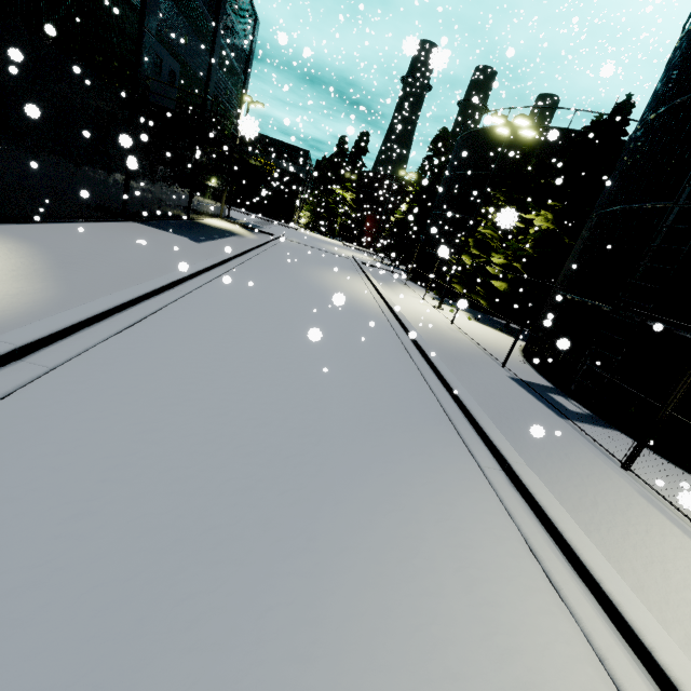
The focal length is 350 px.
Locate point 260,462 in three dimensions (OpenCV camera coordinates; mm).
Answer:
(-1053, 1456, 4293)

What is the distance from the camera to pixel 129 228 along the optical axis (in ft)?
48.4

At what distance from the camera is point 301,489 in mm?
4074

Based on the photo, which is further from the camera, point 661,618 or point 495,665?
point 661,618

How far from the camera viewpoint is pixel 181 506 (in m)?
3.40

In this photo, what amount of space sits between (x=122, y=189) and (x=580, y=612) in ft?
64.9

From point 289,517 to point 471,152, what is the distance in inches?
1163

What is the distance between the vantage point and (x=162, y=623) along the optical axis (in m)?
2.49

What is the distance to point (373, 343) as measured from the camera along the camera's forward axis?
10.4 metres

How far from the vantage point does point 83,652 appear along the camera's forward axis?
87.5 inches

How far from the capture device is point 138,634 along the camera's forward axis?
239 centimetres

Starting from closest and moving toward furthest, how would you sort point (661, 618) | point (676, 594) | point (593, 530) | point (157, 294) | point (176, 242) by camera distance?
point (661, 618) → point (676, 594) → point (593, 530) → point (157, 294) → point (176, 242)

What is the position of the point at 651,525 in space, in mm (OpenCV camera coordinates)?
(4976, 2923, 5617)

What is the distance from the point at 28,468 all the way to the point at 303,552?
2.74 meters

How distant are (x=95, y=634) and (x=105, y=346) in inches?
177

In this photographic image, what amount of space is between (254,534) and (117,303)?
5576 millimetres

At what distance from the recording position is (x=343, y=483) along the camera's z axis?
14.4 feet

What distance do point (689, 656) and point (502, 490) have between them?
2.34 meters

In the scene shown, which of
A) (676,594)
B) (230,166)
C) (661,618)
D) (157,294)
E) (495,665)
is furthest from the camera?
(230,166)

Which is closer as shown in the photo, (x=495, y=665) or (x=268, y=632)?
(x=268, y=632)

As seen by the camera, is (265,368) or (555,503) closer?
(555,503)

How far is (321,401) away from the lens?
620cm

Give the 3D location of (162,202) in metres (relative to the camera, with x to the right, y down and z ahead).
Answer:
(-10.35, -8.09, 19.55)
